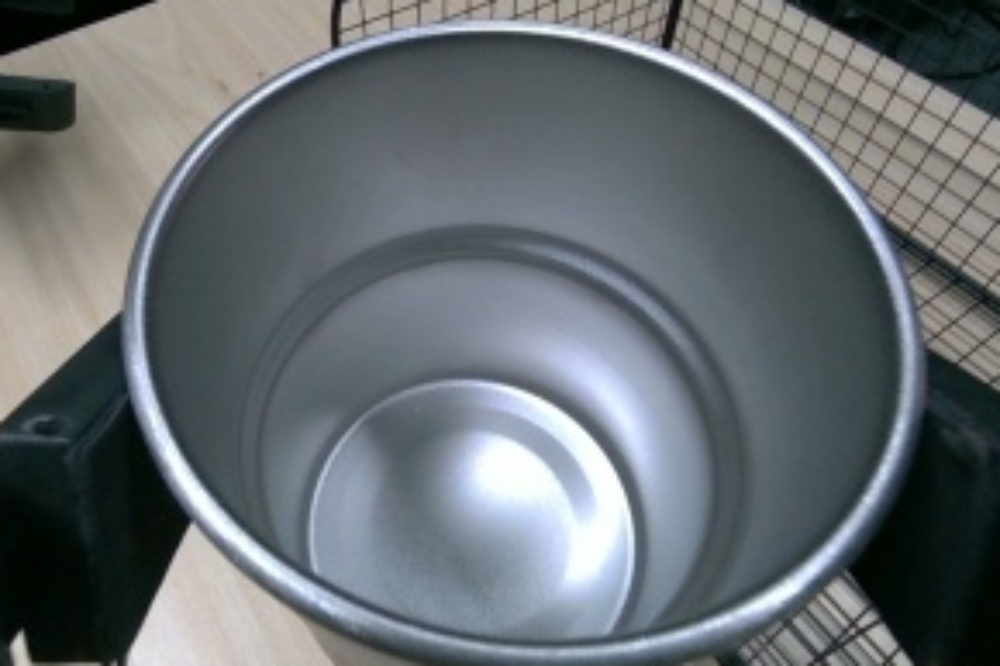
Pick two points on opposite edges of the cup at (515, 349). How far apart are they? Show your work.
Actual span: about 6.5 cm
Opposite edges: (129, 307), (921, 395)
Apparent span = sqrt((921 - 129)^2 + (395 - 307)^2) = 797 px
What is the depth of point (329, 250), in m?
0.100
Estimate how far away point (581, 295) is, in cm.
11.3
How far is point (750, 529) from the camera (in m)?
0.079
